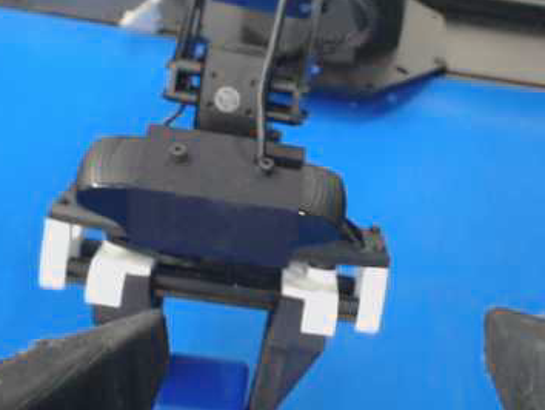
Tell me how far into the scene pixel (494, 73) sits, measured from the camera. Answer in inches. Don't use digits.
Thirty-one inches.
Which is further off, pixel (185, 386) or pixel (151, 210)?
Pixel (185, 386).
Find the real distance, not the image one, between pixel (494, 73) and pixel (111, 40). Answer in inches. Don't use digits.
Twelve inches.
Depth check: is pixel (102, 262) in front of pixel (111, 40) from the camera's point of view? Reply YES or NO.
YES.
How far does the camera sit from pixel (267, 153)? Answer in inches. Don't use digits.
Fourteen inches.
